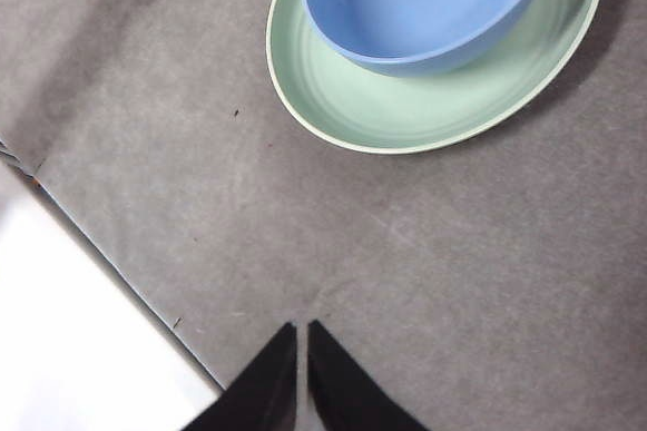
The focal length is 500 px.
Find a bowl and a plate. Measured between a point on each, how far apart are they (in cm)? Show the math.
Bowl: at (405, 13), depth ≈ 32.4 cm
Plate: at (359, 108), depth ≈ 32.3 cm
Offset in the image plane ≈ 6.8 cm
Depth offset = 32.4 − 32.3 = 0.1 cm
Distance = √(offset in the image plane² + depth offset²) = √(6.8² + 0.1²) = 6.8 cm
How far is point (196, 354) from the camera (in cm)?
33.8
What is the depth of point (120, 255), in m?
0.390
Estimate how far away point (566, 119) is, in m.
0.269
